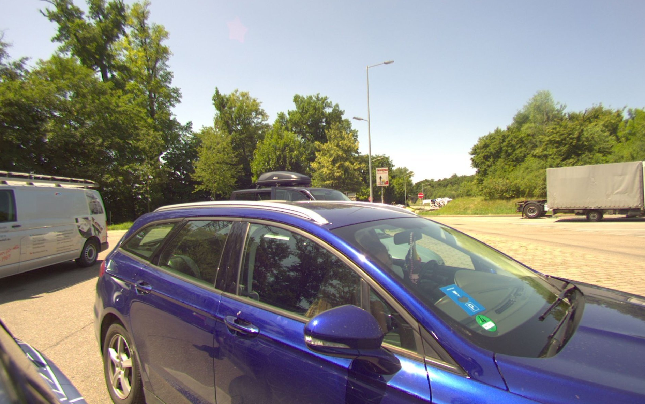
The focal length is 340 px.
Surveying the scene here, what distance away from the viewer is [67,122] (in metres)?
25.1

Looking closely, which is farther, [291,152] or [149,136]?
[291,152]

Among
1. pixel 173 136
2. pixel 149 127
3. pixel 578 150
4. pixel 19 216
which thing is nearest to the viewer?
pixel 19 216

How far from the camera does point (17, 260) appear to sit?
619 cm

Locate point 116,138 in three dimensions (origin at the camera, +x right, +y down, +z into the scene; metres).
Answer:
(-15.68, -4.69, 25.69)

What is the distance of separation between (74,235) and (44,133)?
796 inches

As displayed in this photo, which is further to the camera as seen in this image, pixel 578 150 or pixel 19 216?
pixel 578 150

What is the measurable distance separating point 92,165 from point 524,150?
160ft

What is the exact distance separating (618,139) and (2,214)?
51621mm

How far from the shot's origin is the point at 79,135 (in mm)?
24052

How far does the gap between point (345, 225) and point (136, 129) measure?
111 ft

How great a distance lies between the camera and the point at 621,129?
37403 mm

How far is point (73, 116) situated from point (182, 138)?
11.8 metres

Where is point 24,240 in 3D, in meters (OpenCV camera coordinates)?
(-5.57, 0.69, 6.29)

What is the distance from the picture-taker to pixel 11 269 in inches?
239

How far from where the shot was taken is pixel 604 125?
128ft

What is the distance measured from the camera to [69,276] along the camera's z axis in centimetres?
727

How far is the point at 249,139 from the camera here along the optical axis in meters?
52.5

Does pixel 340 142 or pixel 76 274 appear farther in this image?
pixel 340 142

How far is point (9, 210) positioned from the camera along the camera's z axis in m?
6.40

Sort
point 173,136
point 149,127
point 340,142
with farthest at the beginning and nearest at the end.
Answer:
point 173,136, point 149,127, point 340,142

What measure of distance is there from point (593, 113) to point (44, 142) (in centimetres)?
5567

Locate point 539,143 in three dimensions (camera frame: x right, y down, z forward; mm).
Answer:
(28652, -7533, 45342)
